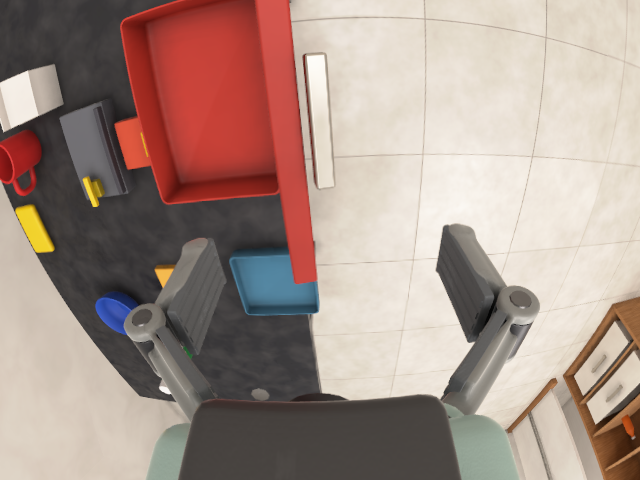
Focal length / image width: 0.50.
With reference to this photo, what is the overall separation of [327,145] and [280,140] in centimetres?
2.8

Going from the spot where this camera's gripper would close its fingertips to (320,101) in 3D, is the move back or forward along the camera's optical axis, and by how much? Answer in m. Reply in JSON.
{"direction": "forward", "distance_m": 0.023}

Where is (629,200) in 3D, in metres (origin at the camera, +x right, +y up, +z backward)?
(1.711, 0.218, -1.172)

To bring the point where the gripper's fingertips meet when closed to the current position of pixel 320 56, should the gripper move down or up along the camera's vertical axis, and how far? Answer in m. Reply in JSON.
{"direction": "up", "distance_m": 0.100}

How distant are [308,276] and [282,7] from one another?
0.592ft

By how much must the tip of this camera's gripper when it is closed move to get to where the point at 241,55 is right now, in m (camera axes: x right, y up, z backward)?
(-0.097, 0.224, -0.192)

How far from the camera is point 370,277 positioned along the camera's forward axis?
57.93 inches

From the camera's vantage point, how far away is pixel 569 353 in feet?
6.43

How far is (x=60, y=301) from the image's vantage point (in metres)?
1.37

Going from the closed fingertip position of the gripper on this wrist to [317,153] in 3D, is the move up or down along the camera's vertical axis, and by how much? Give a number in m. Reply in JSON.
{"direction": "up", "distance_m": 0.054}

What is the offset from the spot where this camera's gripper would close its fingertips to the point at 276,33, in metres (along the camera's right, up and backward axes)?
(-0.027, 0.115, -0.007)

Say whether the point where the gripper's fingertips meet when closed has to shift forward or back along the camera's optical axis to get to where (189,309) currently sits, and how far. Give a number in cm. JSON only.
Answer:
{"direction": "back", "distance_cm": 3.1}

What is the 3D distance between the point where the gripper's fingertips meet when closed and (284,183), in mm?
75

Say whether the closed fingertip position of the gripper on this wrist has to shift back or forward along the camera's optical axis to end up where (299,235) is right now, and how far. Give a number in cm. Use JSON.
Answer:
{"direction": "forward", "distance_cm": 8.0}

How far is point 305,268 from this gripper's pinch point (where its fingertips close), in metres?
0.10

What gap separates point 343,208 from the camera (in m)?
1.27

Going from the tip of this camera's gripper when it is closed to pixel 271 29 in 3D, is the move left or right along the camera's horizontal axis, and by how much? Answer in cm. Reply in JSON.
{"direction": "left", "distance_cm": 2.9}

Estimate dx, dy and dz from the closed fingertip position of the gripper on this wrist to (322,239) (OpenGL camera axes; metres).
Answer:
(0.007, 0.008, -1.218)

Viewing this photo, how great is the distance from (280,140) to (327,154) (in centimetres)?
2.9

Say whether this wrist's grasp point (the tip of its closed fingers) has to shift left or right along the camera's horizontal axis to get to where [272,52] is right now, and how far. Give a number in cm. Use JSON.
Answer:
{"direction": "left", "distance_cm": 2.9}
